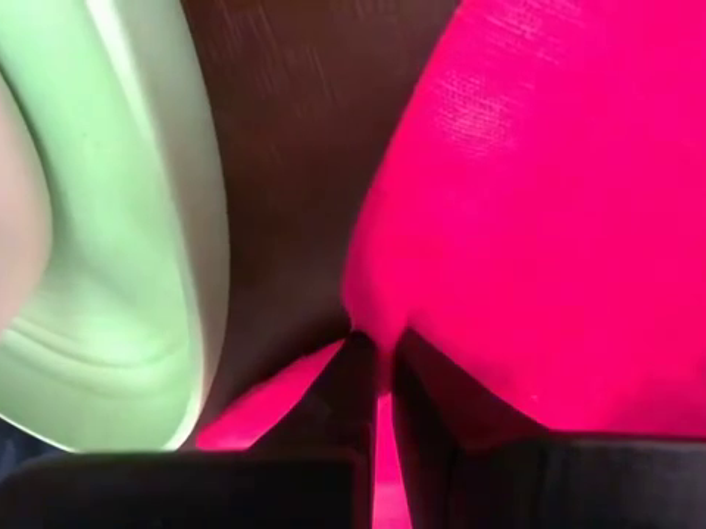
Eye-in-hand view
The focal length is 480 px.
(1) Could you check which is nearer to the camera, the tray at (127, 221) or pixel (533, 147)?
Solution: Pixel (533, 147) is closer.
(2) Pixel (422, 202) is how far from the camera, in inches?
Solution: Maybe 3.8 in.
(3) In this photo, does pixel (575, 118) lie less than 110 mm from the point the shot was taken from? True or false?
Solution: True
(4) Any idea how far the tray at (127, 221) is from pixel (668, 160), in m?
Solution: I get 0.119 m.
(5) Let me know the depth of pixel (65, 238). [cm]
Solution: Roughly 14.0 cm from the viewpoint.
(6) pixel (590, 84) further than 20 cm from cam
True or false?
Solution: False
